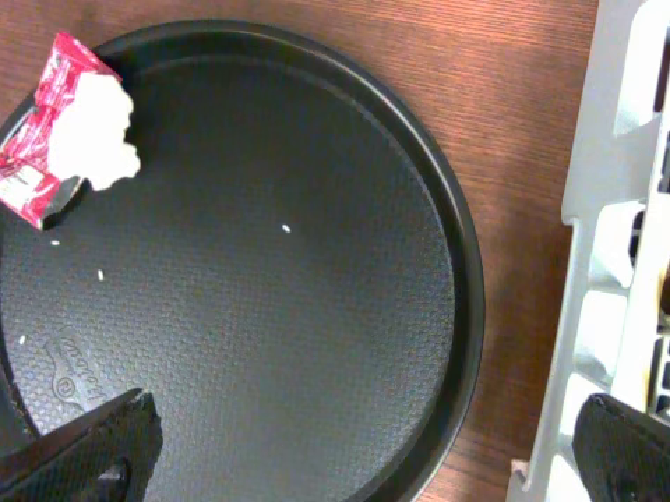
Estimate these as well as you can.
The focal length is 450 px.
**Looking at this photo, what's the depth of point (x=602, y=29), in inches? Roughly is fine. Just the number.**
10

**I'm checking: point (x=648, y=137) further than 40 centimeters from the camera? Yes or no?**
No.

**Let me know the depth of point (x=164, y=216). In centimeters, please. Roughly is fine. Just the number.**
32

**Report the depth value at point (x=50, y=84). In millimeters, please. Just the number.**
311

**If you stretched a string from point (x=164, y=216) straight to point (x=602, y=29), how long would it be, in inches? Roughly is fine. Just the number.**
12

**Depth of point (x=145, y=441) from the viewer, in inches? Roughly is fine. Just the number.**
4

